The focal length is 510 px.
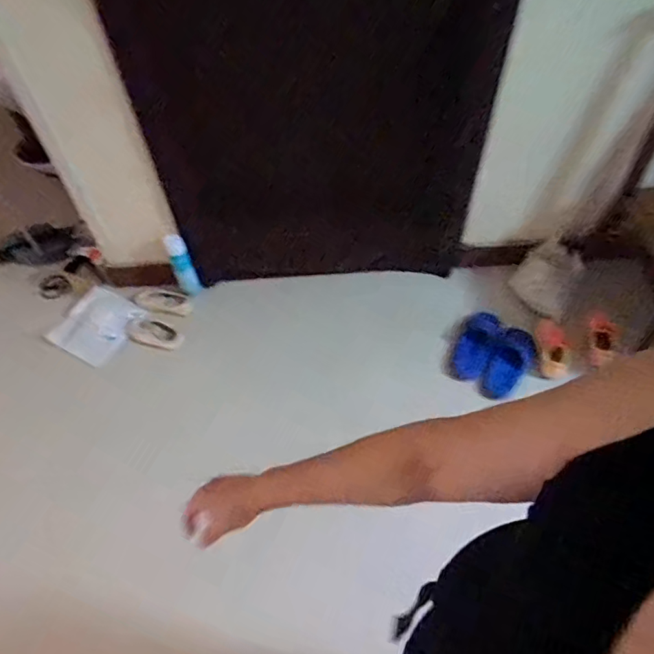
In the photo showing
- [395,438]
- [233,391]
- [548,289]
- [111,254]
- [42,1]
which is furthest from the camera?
[233,391]

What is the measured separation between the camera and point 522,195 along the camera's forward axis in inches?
61.83

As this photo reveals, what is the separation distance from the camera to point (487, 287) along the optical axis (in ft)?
6.360

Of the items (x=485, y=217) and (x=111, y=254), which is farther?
(x=111, y=254)

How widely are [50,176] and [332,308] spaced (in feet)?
4.079

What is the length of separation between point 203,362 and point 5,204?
1.036 meters

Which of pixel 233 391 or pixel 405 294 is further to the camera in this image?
pixel 233 391

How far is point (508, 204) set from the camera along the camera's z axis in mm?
1637

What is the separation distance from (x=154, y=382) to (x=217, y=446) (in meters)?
0.515

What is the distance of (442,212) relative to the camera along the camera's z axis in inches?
68.76

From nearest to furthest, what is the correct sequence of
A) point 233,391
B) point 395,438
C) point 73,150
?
point 395,438 → point 73,150 → point 233,391

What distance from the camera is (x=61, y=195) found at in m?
2.070

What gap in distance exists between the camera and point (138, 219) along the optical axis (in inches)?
73.32

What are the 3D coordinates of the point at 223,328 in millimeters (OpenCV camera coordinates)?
(-439, 7, 2160)

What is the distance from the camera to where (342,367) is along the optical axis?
92.20 inches

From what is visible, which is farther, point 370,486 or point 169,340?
point 169,340

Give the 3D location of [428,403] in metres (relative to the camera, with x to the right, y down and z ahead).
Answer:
(0.473, 0.356, 2.357)

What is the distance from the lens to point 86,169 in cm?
171.9

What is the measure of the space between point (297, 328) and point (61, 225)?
43.21 inches

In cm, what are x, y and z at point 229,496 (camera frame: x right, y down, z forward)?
(-11.1, 19.3, 57.8)

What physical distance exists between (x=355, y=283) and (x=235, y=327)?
544 mm

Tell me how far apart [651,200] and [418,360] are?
1050mm

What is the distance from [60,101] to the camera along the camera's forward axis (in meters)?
1.517
